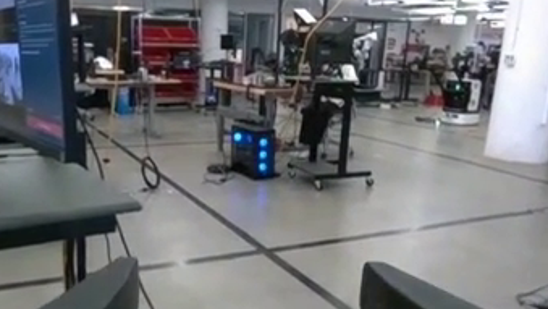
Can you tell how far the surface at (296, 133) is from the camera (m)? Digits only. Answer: 5.34
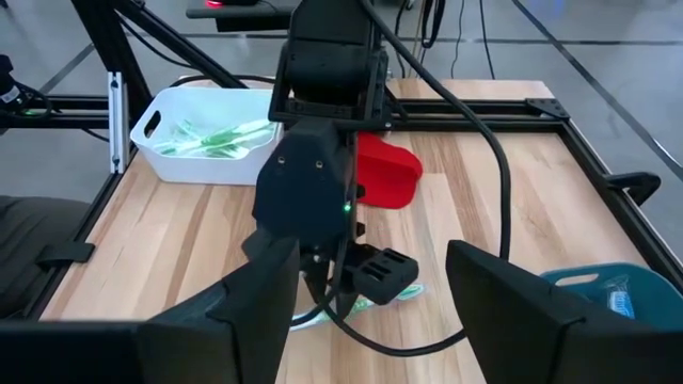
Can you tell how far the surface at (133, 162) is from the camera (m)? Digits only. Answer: 0.54
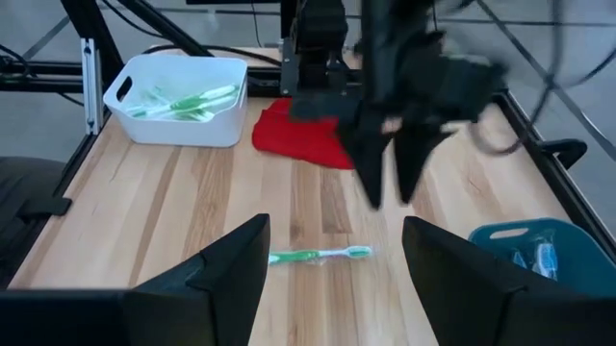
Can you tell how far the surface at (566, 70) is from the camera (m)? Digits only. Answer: 2.26
